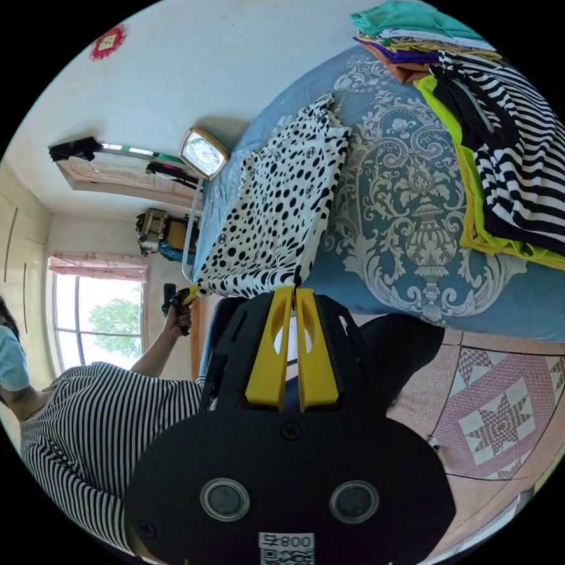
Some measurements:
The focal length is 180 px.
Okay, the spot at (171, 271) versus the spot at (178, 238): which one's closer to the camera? The spot at (178, 238)
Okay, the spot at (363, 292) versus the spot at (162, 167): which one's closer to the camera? The spot at (363, 292)
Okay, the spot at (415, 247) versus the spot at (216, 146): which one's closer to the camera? The spot at (415, 247)
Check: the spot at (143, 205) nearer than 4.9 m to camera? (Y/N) Y
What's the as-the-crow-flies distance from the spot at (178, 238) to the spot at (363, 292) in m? Approx. 3.10 m
